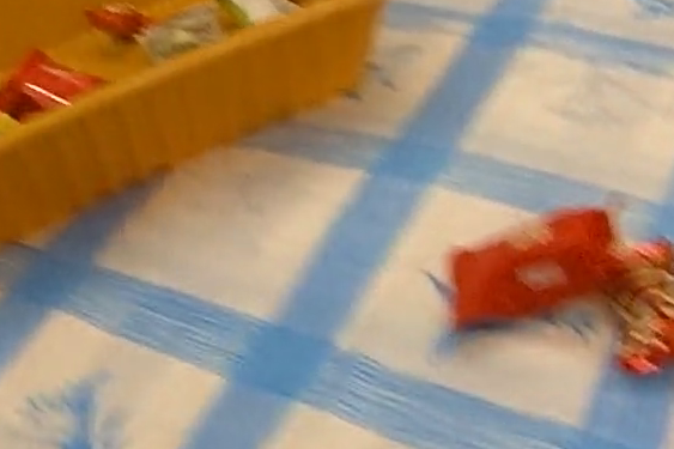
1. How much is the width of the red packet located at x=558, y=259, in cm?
2.9 cm
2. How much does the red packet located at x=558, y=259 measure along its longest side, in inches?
2.3 in
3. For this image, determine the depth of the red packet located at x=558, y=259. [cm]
29.0 cm
